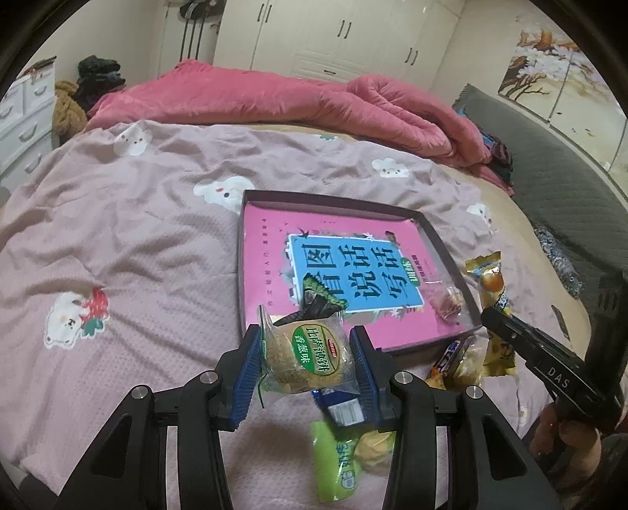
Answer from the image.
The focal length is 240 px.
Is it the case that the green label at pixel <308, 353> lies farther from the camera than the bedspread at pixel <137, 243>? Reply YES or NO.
NO

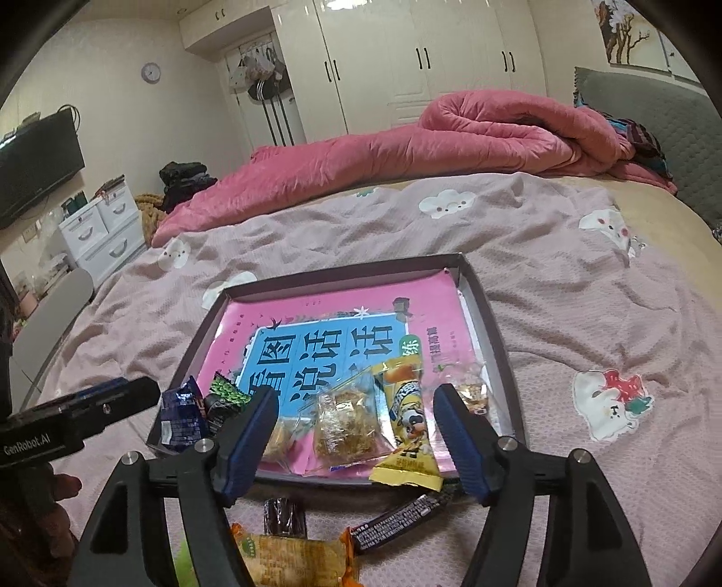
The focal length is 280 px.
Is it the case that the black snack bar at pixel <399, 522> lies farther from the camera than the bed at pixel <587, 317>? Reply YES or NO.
NO

